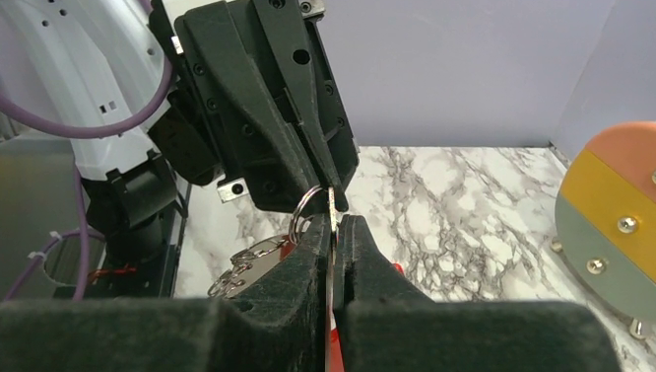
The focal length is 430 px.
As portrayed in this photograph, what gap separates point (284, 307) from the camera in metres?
0.07

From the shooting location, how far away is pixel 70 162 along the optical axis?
0.69 m

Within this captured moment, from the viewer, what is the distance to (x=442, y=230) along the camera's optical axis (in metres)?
0.65

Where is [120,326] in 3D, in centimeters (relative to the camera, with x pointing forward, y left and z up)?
(3.5, 1.6, -1.1)

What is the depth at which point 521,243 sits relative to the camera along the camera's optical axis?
25.31 inches

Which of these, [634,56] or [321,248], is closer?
[321,248]

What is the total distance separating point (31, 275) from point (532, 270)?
647 millimetres

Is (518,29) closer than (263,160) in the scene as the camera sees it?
No

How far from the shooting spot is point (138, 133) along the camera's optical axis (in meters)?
0.46

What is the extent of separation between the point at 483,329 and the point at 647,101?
84.0cm

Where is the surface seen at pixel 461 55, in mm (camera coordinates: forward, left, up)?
(762, -247, 240)

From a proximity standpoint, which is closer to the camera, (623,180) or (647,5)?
(623,180)

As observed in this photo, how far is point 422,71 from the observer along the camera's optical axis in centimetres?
77.2

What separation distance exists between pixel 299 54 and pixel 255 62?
0.067 ft

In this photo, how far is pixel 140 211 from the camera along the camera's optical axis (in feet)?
1.56

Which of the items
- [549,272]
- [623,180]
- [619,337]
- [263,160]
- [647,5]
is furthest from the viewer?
[647,5]

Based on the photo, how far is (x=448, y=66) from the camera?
773 mm

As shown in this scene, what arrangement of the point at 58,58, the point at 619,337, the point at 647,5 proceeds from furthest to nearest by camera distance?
the point at 647,5, the point at 619,337, the point at 58,58

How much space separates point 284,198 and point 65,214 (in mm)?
523

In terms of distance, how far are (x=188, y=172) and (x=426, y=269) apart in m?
0.37

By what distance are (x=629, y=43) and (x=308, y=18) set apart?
29.00 inches

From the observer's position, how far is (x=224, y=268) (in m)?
0.56

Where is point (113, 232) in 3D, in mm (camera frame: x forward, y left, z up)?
(489, 235, -51)
